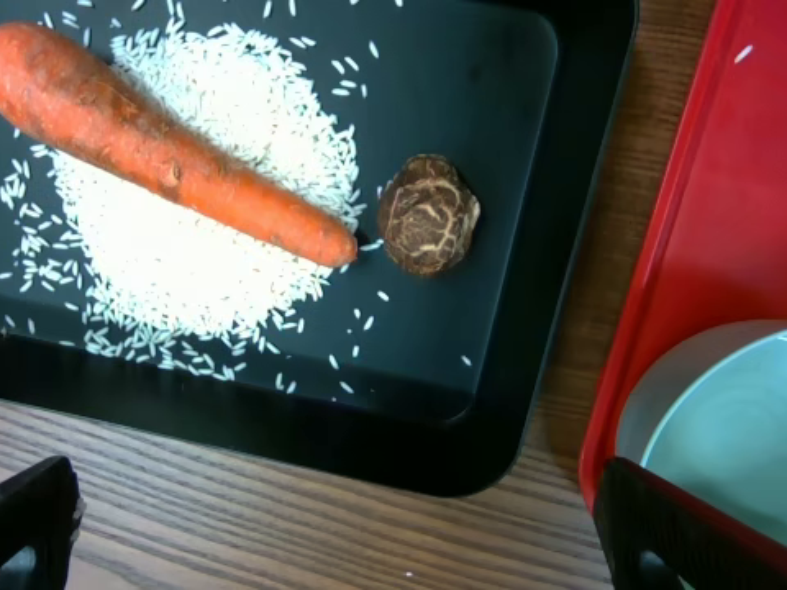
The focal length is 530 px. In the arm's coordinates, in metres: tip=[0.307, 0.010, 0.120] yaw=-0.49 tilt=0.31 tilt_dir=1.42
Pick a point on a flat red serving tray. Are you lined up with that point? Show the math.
Flat red serving tray: at (751, 181)
Going straight down, the gripper lands at: (372, 328)
Error right in the image ≈ 0.140 m
Error up in the image ≈ 0.060 m
Image right, in the arm's axes = (cos(yaw), sin(yaw)) = (cos(-0.49), sin(-0.49)) = (0.882, -0.471)
Image up, in the arm's axes = (-sin(yaw), cos(yaw)) = (0.471, 0.882)
Move = error right · image right + error up · image up = 0.140 · (0.882, -0.471) + 0.060 · (0.471, 0.882) = (0.152, -0.013) m
Target = tip + move = (0.307, 0.010) + (0.152, -0.013) = (0.459, -0.003) m
Distance to move = √(0.152² + (-0.013)²) = 0.153 m
Lined up (within 0.02 m)? 0.153 ≥ 0.02, so no
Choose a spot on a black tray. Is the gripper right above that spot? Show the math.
Black tray: at (563, 246)
Going straight down, the gripper lands at: (372, 328)
Error right in the image ≈ 0.063 m
Error up in the image ≈ 0.036 m
Image right, in the arm's axes = (cos(yaw), sin(yaw)) = (cos(-0.49), sin(-0.49)) = (0.882, -0.471)
Image up, in the arm's axes = (-sin(yaw), cos(yaw)) = (0.471, 0.882)
Move = error right · image right + error up · image up = 0.063 · (0.882, -0.471) + 0.036 · (0.471, 0.882) = (0.073, 0.002) m
Target = tip + move = (0.307, 0.010) + (0.073, 0.002) = (0.380, 0.012) m
Distance to move = √(0.073² + 0.002²) = 0.073 m
Lined up (within 0.02 m)? 0.073 ≥ 0.02, so no
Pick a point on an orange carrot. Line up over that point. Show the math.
Orange carrot: at (161, 148)
Going straight down, the gripper lands at: (372, 328)
Error right in the image ≈ -0.072 m
Error up in the image ≈ 0.068 m
Image right, in the arm's axes = (cos(yaw), sin(yaw)) = (cos(-0.49), sin(-0.49)) = (0.882, -0.471)
Image up, in the arm's axes = (-sin(yaw), cos(yaw)) = (0.471, 0.882)
Move = error right · image right + error up · image up = -0.072 · (0.882, -0.471) + 0.068 · (0.471, 0.882) = (-0.031, 0.094) m
Target = tip + move = (0.307, 0.010) + (-0.031, 0.094) = (0.276, 0.104) m
Distance to move = √((-0.031)² + 0.094²) = 0.099 m
Lined up already (within 0.02 m)? 0.099 ≥ 0.02, so no
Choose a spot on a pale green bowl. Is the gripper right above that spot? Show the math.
Pale green bowl: at (758, 443)
Going straight down, the gripper lands at: (372, 328)
Error right in the image ≈ 0.157 m
Error up in the image ≈ -0.044 m
Image right, in the arm's axes = (cos(yaw), sin(yaw)) = (cos(-0.49), sin(-0.49)) = (0.882, -0.471)
Image up, in the arm's axes = (-sin(yaw), cos(yaw)) = (0.471, 0.882)
Move = error right · image right + error up · image up = 0.157 · (0.882, -0.471) + (-0.044) · (0.471, 0.882) = (0.118, -0.113) m
Target = tip + move = (0.307, 0.010) + (0.118, -0.113) = (0.425, -0.103) m
Distance to move = √(0.118² + (-0.113)²) = 0.163 m
Lined up (within 0.02 m)? 0.163 ≥ 0.02, so no
